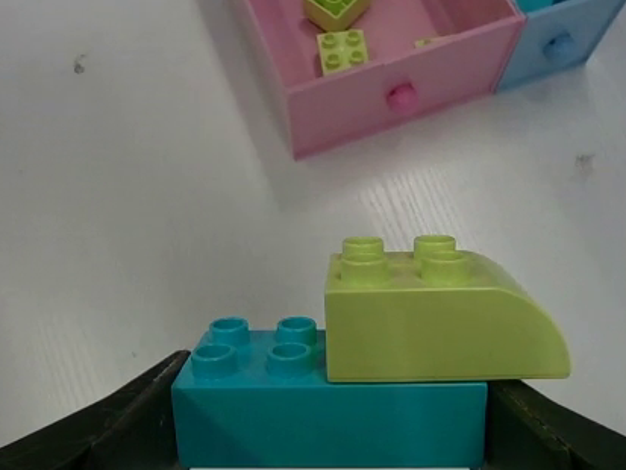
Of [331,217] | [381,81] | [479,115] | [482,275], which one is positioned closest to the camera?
[482,275]

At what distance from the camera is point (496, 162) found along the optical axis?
40.0cm

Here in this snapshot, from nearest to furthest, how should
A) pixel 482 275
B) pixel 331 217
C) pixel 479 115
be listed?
pixel 482 275 < pixel 331 217 < pixel 479 115

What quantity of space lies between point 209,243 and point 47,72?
0.585 feet

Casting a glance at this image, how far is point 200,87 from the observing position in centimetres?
42.6

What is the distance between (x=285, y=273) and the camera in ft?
1.225

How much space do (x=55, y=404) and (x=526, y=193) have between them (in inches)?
12.63

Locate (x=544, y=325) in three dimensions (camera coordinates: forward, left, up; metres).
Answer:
(0.113, -0.045, -0.017)

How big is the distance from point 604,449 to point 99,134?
39.3cm

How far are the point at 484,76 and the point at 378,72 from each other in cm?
9.1

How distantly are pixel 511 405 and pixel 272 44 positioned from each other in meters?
0.375

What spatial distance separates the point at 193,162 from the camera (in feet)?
1.324

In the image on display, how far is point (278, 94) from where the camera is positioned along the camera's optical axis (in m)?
0.376

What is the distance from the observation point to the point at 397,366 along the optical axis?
115 millimetres

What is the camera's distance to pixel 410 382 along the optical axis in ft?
0.381

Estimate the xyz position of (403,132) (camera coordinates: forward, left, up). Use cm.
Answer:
(41.0, -6.2, 6.9)

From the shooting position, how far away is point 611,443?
0.084 metres

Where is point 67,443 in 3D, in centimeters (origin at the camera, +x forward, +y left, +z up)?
(8.8, 3.7, -3.1)

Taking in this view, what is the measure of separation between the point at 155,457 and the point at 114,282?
278mm

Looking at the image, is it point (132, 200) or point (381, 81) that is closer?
point (381, 81)

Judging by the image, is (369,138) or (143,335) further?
(369,138)

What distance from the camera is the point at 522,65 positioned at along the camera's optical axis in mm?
398

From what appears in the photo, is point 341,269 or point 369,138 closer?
point 341,269
